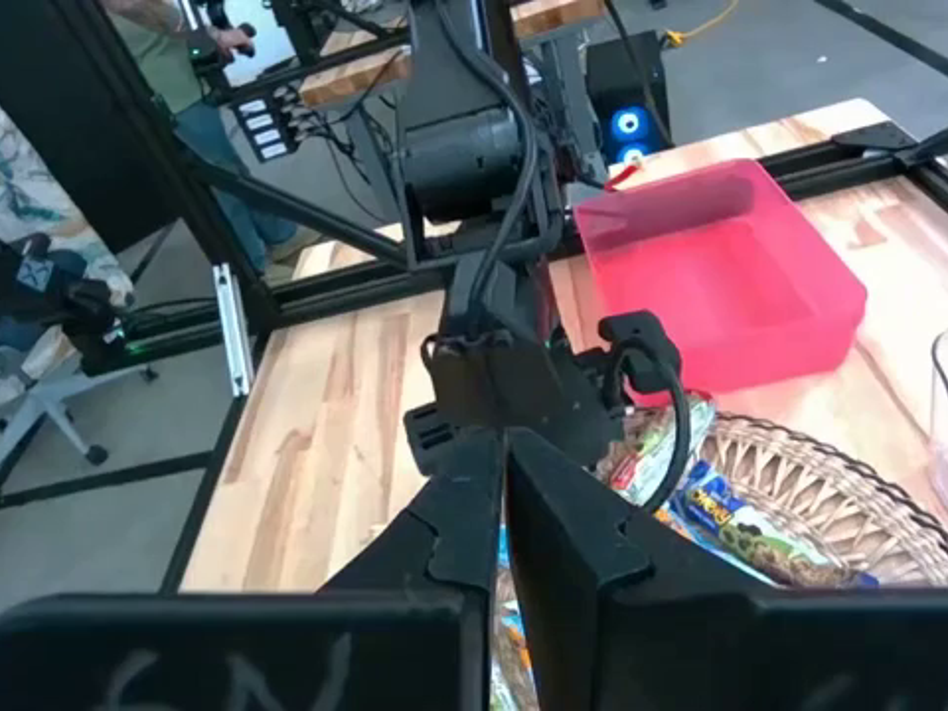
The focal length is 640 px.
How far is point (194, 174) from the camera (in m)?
0.67
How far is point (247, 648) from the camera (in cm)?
3.4
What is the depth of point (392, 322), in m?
0.74
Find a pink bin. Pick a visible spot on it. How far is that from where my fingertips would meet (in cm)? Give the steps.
Where the fingertips would meet: at (511, 460), depth ≈ 10.9 cm
Pink bin: at (711, 255), depth ≈ 65.1 cm
Ahead = object depth - fingertip depth = 65.1 - 10.9 = 54.2 cm
Right of the fingertips ≈ 25.6 cm
Down from the fingertips ≈ -11.5 cm
Total distance = √(ahead² + right² + down²) = √(54.2² + 25.6² + (-11.5)²) = 61.0 cm
